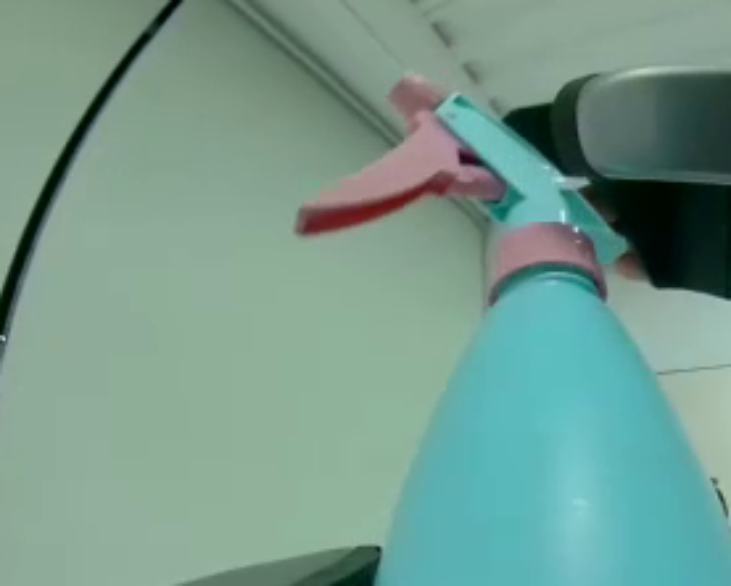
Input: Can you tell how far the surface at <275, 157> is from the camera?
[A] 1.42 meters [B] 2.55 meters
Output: A
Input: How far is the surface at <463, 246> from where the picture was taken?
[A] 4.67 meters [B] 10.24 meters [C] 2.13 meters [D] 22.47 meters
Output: C
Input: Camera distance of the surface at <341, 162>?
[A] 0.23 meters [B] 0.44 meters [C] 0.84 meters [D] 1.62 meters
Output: D
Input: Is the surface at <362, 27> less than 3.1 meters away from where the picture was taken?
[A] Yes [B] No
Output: A
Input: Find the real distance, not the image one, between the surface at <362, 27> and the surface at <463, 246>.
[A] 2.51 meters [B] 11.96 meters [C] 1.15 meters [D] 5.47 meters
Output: C
